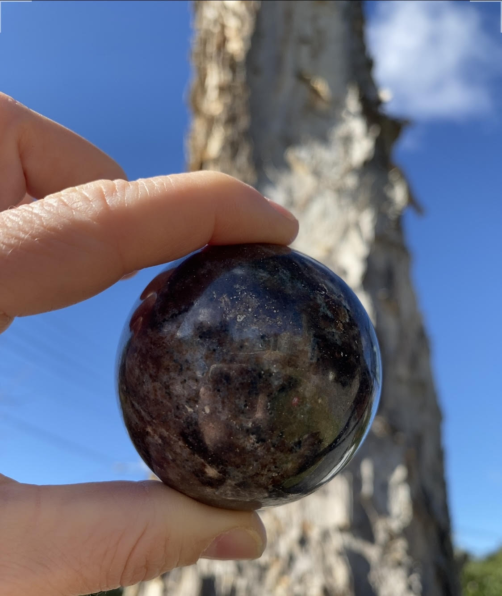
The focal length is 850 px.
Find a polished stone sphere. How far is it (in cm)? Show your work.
Pixel: (248, 375)
Opposite edges: (194, 498), (300, 253)
Apparent size = sqrt((300 - 194)**2 + (498 - 253)**2) = 267 px
Physical size ~ 5.8 cm
Depth = focal length * physical size / apparent size = 850 * 5.8 / 267 = 18.5 cm
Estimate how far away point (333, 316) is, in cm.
19.1
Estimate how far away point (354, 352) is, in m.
0.192
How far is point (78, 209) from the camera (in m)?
0.189
